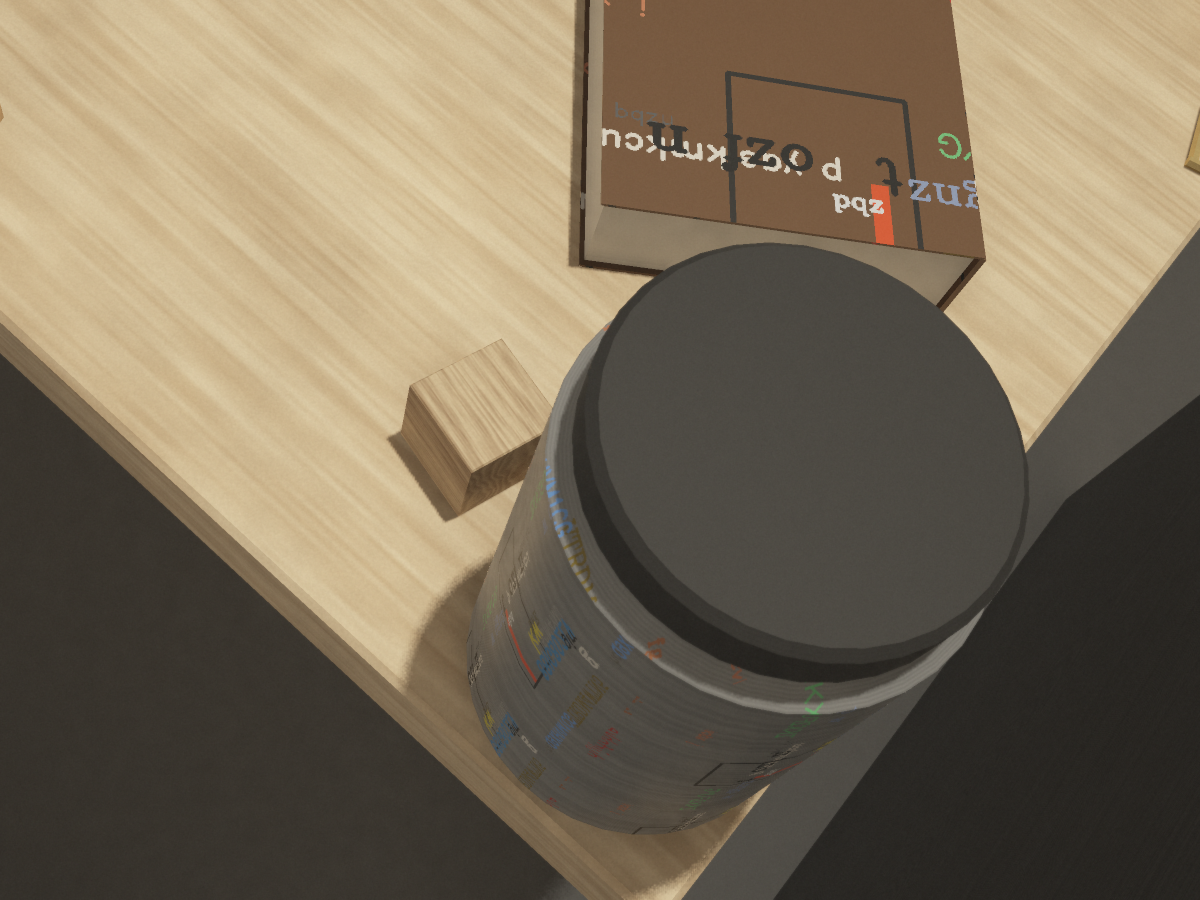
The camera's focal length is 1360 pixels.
Which one is closer up, the jar at [741, 535] or the block at [476, 425]? Answer in JSON.
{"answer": "jar"}
Does the point at [1057, 640] lie farther from the camera than the point at [677, 237]? Answer in JSON.
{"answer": true}
Which one is farther, camera-wise: the point at [922, 696] or the point at [197, 875]? Answer in JSON.
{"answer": "point at [922, 696]"}
